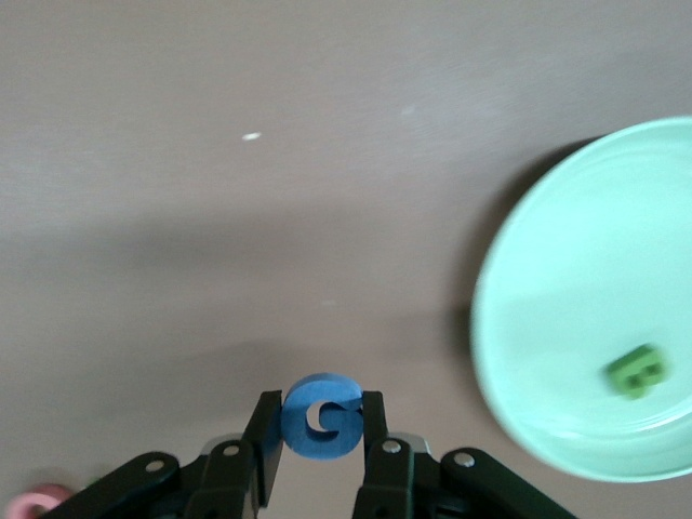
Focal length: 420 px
Prompt: the depth at the dark green letter near 636,371 (m)? A rough figure will do. Just the number.
Response: 0.24

Prompt: whats closer to the camera point 399,51 or point 88,479
Response: point 399,51

Prompt: What is the depth value of point 572,169 (m)? A rough figure will do. Just the number.
Response: 0.21

Prompt: is point 245,209 closer than 0.5 m to the camera
Yes or no?
Response: yes

